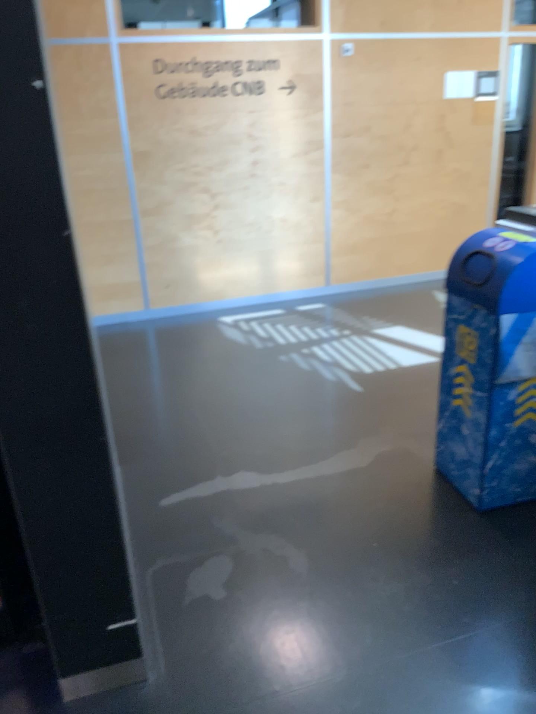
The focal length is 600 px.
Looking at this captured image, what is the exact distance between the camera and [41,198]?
1270 mm

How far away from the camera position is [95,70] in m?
4.32

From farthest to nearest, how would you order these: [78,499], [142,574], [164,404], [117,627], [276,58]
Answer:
[276,58] → [164,404] → [142,574] → [117,627] → [78,499]

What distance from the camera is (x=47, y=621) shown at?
1.65m

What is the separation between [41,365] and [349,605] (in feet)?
4.31

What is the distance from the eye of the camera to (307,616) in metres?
2.00

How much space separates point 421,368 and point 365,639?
221cm

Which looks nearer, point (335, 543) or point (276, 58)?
point (335, 543)

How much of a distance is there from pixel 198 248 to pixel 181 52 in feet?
4.77

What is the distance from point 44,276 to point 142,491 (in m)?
1.60

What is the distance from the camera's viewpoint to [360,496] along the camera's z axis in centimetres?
260

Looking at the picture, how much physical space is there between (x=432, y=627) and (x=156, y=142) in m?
3.90

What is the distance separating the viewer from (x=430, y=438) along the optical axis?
304 centimetres

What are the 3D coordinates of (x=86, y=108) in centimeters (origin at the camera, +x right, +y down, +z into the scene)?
(-131, -174, 436)

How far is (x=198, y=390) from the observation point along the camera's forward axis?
366 centimetres

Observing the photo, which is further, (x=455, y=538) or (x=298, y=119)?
(x=298, y=119)

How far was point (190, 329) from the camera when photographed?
477 cm

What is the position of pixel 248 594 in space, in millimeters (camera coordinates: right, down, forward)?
(-64, 855, 2098)

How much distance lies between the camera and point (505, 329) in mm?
2193

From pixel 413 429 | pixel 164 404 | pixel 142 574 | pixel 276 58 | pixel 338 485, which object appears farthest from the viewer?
pixel 276 58

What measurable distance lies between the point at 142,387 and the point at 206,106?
2301 millimetres

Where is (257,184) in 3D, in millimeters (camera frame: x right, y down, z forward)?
(-82, -1358, 4945)

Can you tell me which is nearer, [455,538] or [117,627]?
[117,627]
